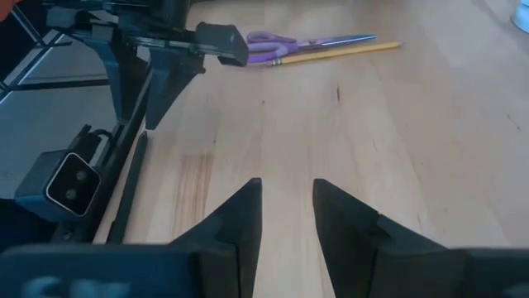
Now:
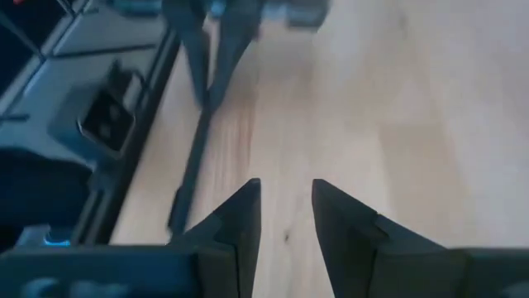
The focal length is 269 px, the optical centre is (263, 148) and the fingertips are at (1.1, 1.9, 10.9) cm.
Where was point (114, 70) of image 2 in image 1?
[84, 133]
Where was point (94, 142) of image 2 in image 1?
[60, 205]
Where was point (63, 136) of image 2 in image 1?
[29, 202]
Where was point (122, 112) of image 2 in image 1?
[89, 174]
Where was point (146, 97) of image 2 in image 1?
[113, 154]
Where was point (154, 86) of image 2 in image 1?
[121, 144]
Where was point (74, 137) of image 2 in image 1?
[40, 202]
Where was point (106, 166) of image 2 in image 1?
[69, 226]
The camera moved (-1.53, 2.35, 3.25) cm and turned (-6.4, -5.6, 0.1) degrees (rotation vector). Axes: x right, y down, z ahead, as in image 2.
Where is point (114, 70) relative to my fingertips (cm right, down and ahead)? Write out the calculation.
Match in image 1: (84, 133)
Lens distortion: small
Corrected for the turn = (84, 133) rotated by (6.4, 5.6, -0.1) degrees = (118, 105)
Parallax in y = 105 − 70 = 35 px
Pixels from centre = 105 − 148 = -43 px
Depth = (focal length × move down − pixels from centre × move ahead) / parallax = (269 × 2.35 − (-43) × 3.25) / 35 = (632.15 − (-139.75)) / 35 = 771.9 / 35 = 22.1 cm
Right of the camera ≈ -12.4 cm
Down from the camera ≈ -6.5 cm
From the fingertips = (right, down, depth) − fingertips = (-12.4, -6.5, 22.1) − (1.1, 1.9, 10.9) = (-13.5, -8.4, 11.2) cm
Between the fingers? no
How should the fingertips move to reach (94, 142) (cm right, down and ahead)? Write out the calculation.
Match in image 1: (60, 205)
Lens distortion: small
Corrected for the turn = (60, 205) rotated by (6.4, 5.6, -0.1) degrees = (101, 172)
Parallax in y = 172 − 142 = 30 px
Pixels from centre = 172 − 148 = 24 px
Depth = (focal length × move down − pixels from centre × move ahead) / parallax = (269 × 2.35 − 24 × 3.25) / 30 = (632.15 − 78) / 30 = 554.15 / 30 = 18.5 cm
Right of the camera = (x − centre x) × depth / focal length = (94 − 263) × 18.5 / 269 = -11.6 cm
Down from the camera = (y − centre y) × depth / focal length = (142 − 148) × 18.5 / 269 = -0.4 cm
From the fingertips = (right, down, depth) − fingertips = (-11.6, -0.4, 18.5) − (1.1, 1.9, 10.9) = (-12.7, -2.3, 7.6) cm
Between the fingers? no
